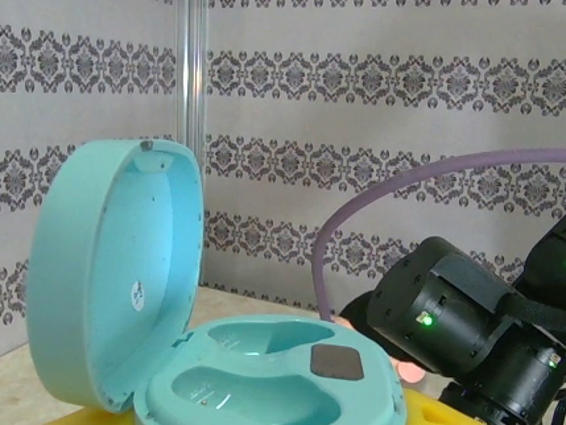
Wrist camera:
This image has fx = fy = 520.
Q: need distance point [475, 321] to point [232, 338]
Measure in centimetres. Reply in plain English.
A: Just about 24.2 centimeters.
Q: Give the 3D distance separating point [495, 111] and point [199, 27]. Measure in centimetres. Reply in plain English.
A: The distance is about 46.9 centimeters.
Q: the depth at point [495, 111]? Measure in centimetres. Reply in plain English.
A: 70.9 centimeters, roughly.
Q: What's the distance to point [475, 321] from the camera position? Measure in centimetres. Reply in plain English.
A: It's roughly 30.6 centimeters from the lens.
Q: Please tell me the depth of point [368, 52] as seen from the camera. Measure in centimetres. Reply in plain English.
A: Around 75.7 centimeters.
